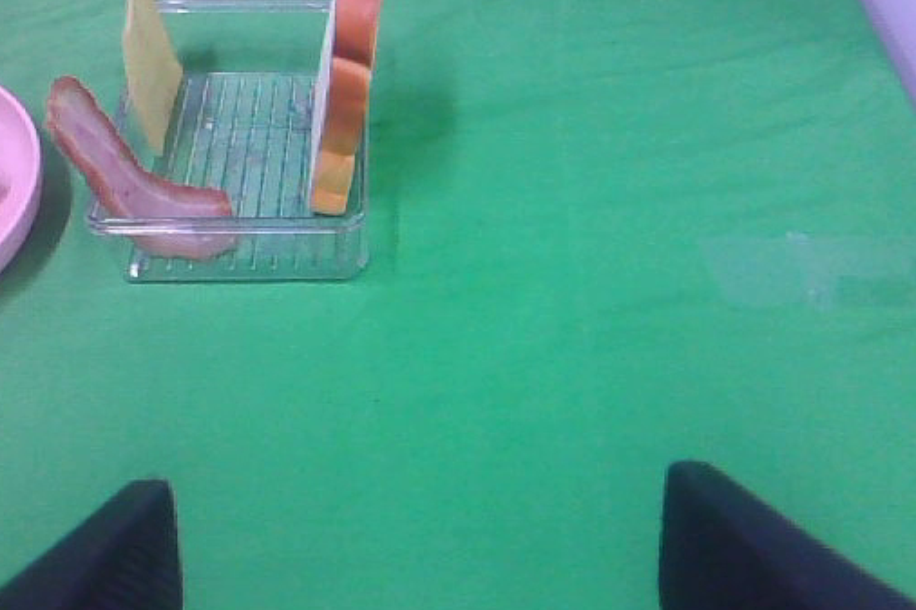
how far away is the bacon strip located at 129,190 from the camera in this shot
I need it in inches. Answer in JSON.
=> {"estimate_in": 17.6}
how far left-right is the bacon strip located at 129,190 relative to the hand
I need it in inches. Answer in JSON. Use signs: + is right.
=> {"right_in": -5.2}
